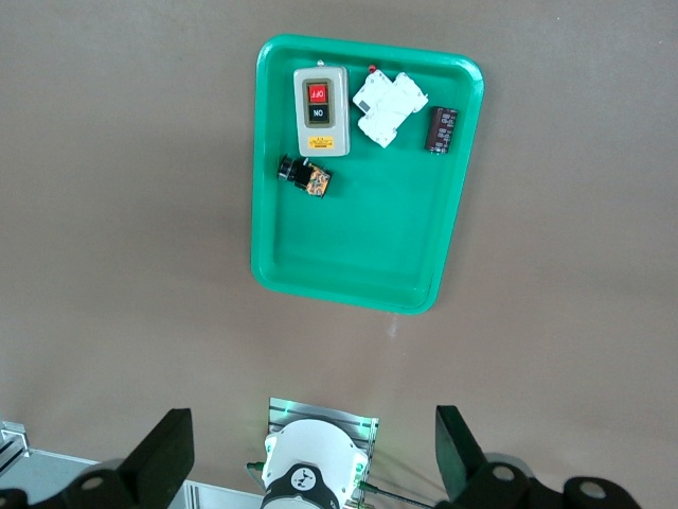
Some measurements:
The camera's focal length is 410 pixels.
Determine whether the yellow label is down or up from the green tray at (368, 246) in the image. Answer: up
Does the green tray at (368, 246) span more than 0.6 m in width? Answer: No.
